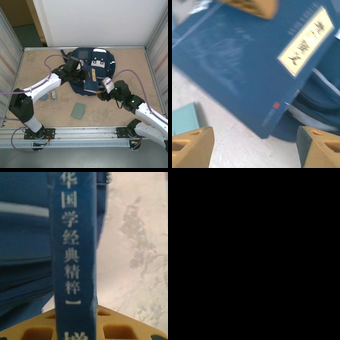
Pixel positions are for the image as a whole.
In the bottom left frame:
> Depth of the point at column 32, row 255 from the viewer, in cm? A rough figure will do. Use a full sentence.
Along the camera's viewing axis, the point at column 32, row 255 is 20 cm out.
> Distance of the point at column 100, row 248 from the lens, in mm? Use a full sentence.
In camera coordinates, the point at column 100, row 248 has a depth of 368 mm.
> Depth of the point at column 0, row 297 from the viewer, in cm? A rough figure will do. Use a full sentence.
The distance between the lens and the point at column 0, row 297 is 19 cm.
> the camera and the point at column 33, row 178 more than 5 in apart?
yes
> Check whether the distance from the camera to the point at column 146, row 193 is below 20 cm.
no
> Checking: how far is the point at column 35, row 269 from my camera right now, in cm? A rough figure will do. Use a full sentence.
The point at column 35, row 269 is at a depth of 22 cm.
